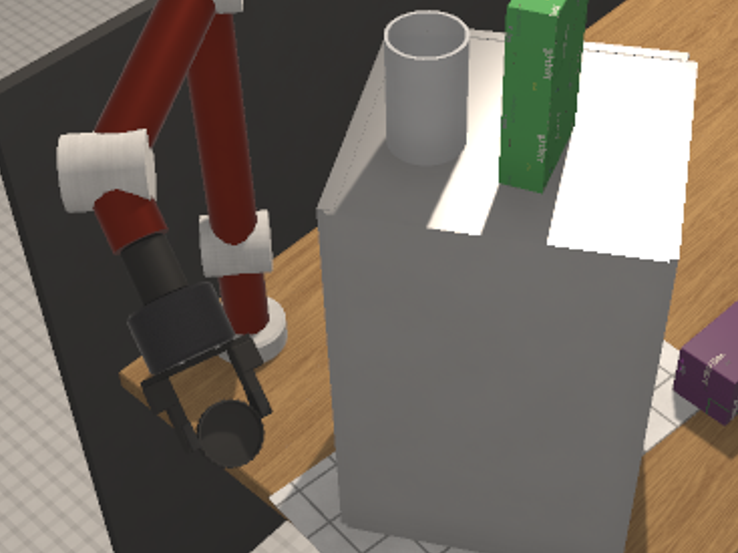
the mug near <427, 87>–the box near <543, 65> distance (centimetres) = 10.3
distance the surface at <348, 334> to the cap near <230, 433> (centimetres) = 13.3
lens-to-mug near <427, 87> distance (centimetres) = 101.3
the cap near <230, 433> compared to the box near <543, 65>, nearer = box
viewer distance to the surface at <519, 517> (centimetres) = 126.1
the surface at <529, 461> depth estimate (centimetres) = 119.6
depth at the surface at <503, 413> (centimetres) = 115.6
